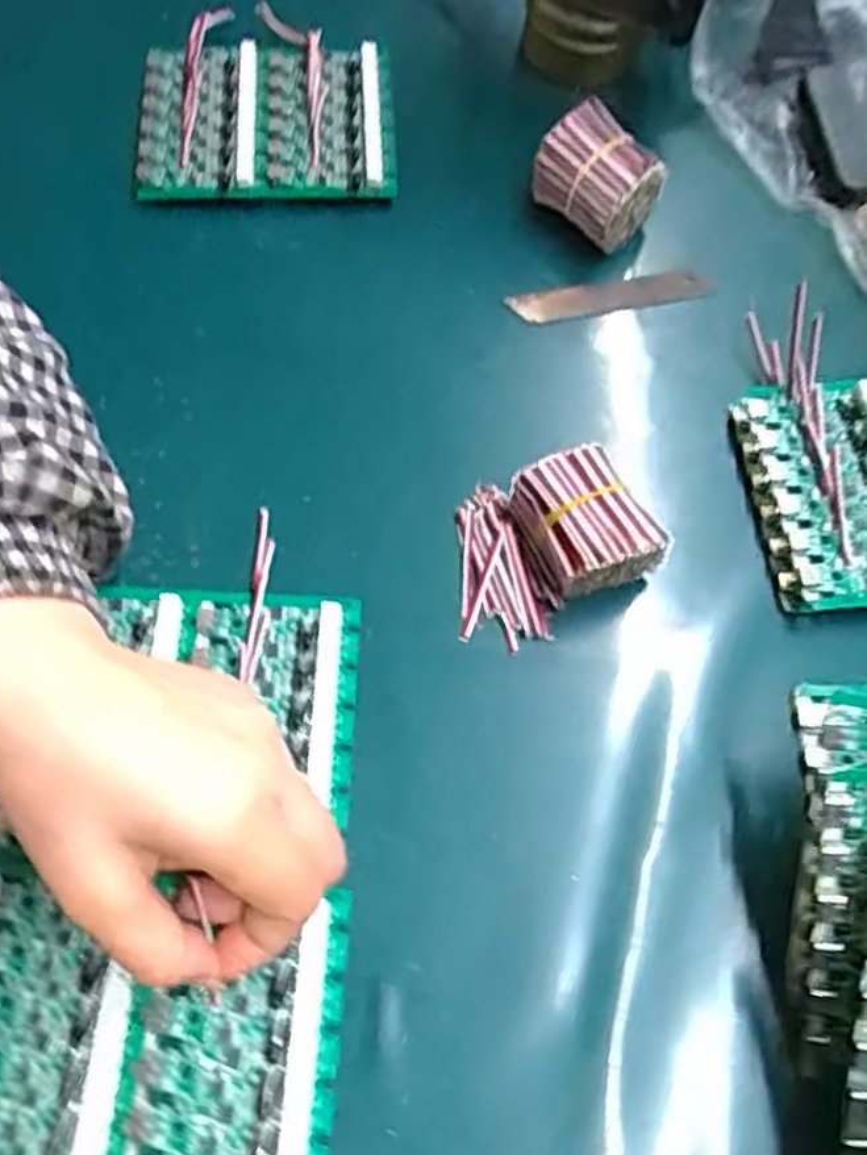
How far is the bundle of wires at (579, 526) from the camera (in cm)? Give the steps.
Edges: (558, 451), (617, 588)
Real span ~ 5.8 cm
Span in the image = sqrt((617 - 558)**2 + (588 - 451)**2) = 149 px
Focal length ~ 850 px
Distance from the camera = focal length * real span / span in the image = 850 * 5.8 / 149 = 33.1 cm
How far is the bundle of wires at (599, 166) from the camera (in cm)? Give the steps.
Edges: (545, 133), (642, 227)
Real span ~ 6.4 cm
Span in the image = sqrt((642 - 545)**2 + (227 - 133)**2) = 135 px
Distance from the camera = focal length * real span / span in the image = 850 * 6.4 / 135 = 40.3 cm
